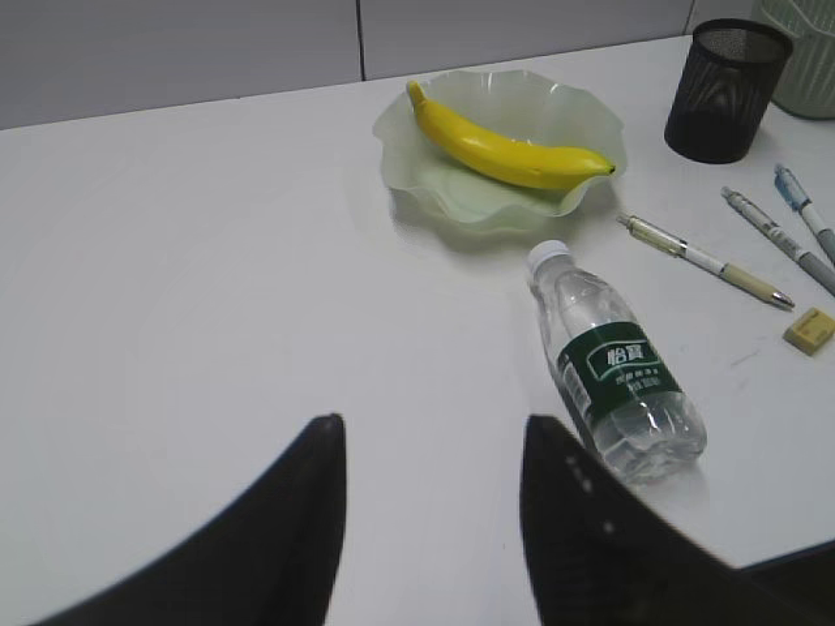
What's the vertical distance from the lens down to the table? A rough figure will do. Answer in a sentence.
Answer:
The camera is at 35 centimetres.
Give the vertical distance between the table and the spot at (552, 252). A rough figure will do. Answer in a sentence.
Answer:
It's 4 centimetres up.
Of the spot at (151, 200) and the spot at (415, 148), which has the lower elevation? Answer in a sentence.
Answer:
It's the spot at (151, 200).
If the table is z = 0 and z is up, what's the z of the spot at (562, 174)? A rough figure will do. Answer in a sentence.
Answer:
Its height is 4 centimetres.
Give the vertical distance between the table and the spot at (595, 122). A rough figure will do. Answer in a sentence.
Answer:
Its height is 4 centimetres.
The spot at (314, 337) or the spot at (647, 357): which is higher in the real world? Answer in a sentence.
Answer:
It's the spot at (647, 357).
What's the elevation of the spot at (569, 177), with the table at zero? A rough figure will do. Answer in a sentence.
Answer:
Its height is 4 centimetres.
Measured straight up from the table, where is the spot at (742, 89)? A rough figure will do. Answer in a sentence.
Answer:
Its height is 7 centimetres.
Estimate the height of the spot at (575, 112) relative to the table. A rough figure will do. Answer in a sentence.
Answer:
Its height is 4 centimetres.
